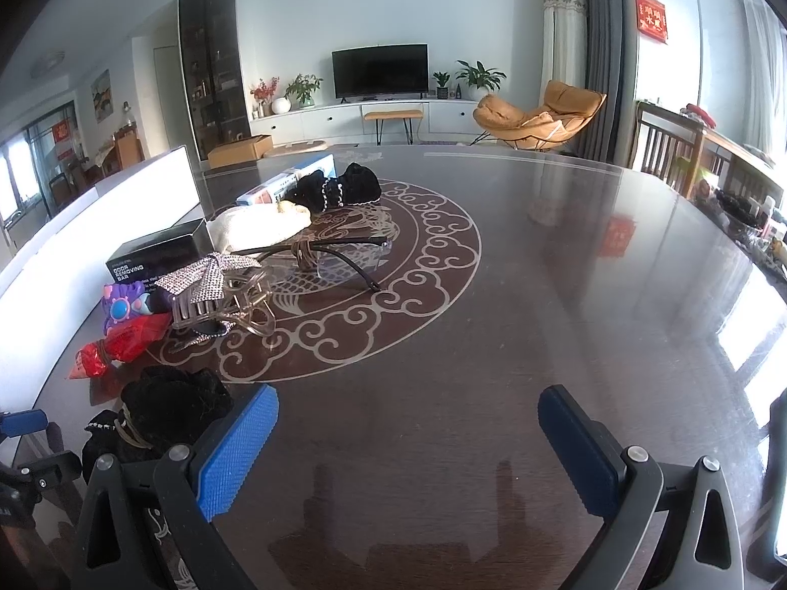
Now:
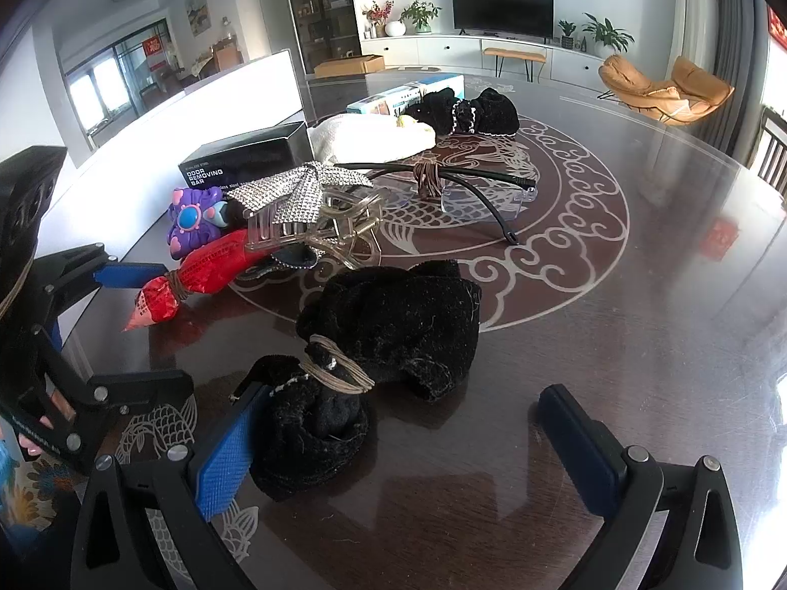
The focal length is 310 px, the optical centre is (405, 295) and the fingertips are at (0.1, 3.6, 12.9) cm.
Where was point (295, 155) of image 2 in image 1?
[199, 248]
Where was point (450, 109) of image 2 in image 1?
[320, 189]
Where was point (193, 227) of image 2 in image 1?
[124, 317]
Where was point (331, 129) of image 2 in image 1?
[225, 223]
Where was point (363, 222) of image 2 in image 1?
[256, 295]
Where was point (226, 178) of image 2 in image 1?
[147, 272]
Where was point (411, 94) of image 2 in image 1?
[288, 180]
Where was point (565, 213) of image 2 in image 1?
[421, 256]
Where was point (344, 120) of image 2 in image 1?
[235, 213]
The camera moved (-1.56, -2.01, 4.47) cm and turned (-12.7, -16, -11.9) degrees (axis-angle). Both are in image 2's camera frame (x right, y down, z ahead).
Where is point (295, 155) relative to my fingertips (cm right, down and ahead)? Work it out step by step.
Match in image 1: (199, 248)
Lens distortion: too large to triangulate
Depth by eye ≈ 18.1 cm
Right of the camera ≈ -7.3 cm
Down from the camera ≈ -9.3 cm
From the fingertips = (right, down, depth) − fingertips = (-7.3, -9.3, 18.1) − (0.1, 3.6, 12.9) = (-7.4, -12.9, 5.2) cm
Is that point where the fingertips would close? no
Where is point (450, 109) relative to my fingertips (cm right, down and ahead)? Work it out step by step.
Match in image 1: (320, 189)
Lens distortion: too large to triangulate
Depth by eye ≈ 24.0 cm
Right of the camera ≈ 4.0 cm
Down from the camera ≈ -16.8 cm
From the fingertips = (right, down, depth) − fingertips = (4.0, -16.8, 24.0) − (0.1, 3.6, 12.9) = (3.9, -20.4, 11.1) cm
Is that point where the fingertips would close? no
